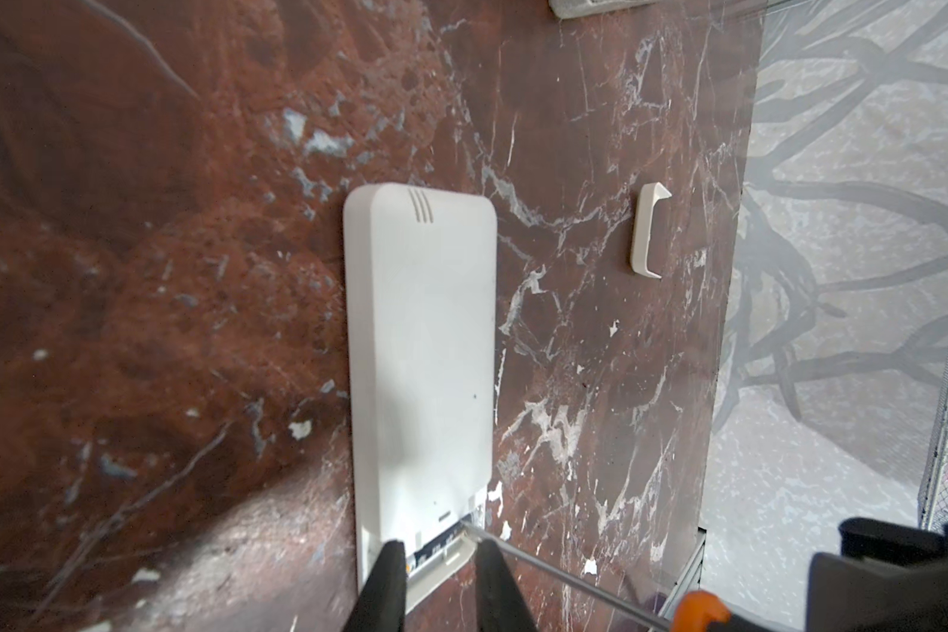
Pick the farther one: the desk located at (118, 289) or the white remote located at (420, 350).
The white remote.
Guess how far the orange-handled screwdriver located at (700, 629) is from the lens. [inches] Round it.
Estimated at 3 inches.
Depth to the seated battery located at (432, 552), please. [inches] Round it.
5 inches, roughly.
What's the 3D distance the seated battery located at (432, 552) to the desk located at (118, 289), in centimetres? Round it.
About 11 centimetres.
